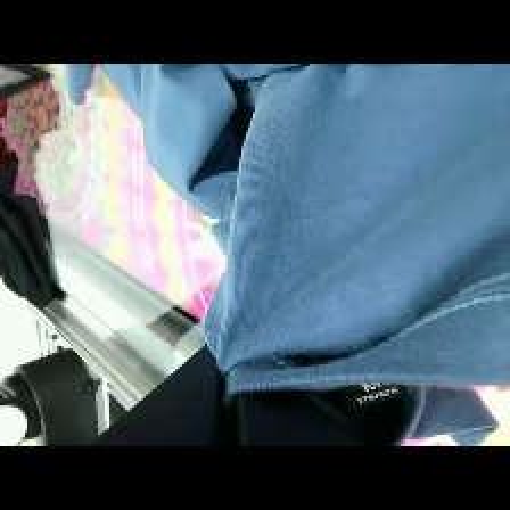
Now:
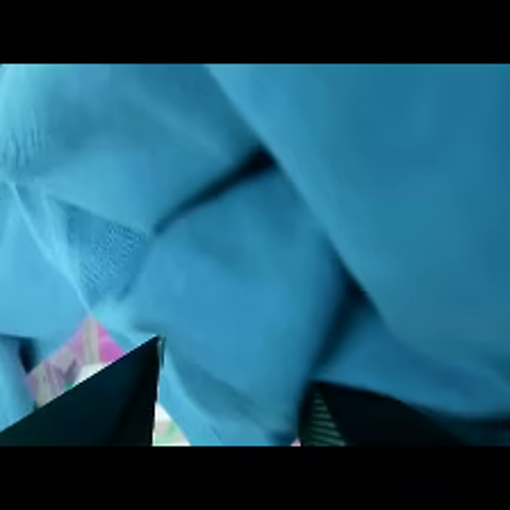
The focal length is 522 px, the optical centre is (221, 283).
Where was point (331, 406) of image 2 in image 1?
on the gripper
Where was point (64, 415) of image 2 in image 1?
on the gripper
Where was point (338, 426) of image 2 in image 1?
on the gripper
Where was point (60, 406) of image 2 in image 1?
on the gripper
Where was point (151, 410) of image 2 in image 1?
on the gripper
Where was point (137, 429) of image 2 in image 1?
on the gripper
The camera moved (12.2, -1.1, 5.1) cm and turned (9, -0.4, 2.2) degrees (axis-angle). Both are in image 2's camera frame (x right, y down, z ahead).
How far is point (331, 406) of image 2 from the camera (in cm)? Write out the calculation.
Match in image 1: it moves with the camera, so can't triangulate
Depth by eye ≈ 15.1 cm
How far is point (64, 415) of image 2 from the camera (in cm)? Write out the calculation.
Match in image 1: it moves with the camera, so can't triangulate
Depth by eye ≈ 13.0 cm
